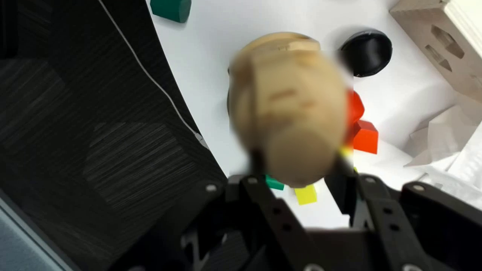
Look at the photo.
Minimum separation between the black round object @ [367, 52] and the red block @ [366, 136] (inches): 2.7
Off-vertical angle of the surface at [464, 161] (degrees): 84
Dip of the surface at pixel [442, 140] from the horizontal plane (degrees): 89
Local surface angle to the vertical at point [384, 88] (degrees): 90
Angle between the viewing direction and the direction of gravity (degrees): 23
